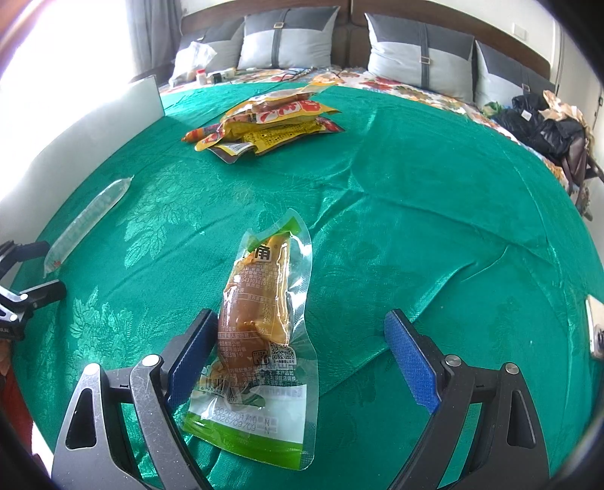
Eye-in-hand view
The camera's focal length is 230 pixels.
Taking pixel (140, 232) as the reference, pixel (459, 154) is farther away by 6.6 centimeters.
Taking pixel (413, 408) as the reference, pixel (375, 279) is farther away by 4.6 centimeters.
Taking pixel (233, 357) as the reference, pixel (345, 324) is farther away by 2.7 centimeters.
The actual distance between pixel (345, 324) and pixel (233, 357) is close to 5.8 centimeters.
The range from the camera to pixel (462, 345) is 9.8 centimeters.
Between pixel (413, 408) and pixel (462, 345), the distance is 4.5 centimeters.
